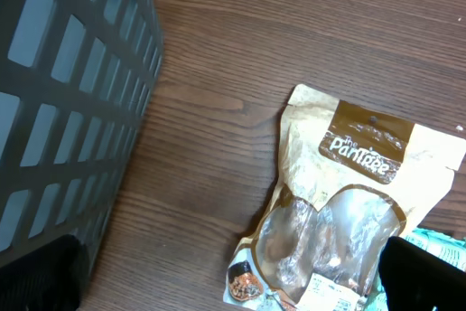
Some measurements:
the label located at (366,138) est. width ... 6.9 cm.
